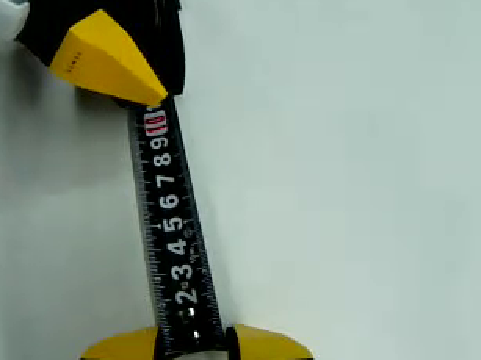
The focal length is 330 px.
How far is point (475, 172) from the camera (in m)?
0.137
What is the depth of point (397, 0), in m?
0.194
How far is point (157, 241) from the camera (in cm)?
12.3
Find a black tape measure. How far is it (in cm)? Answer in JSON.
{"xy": [185, 306], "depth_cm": 11.3}
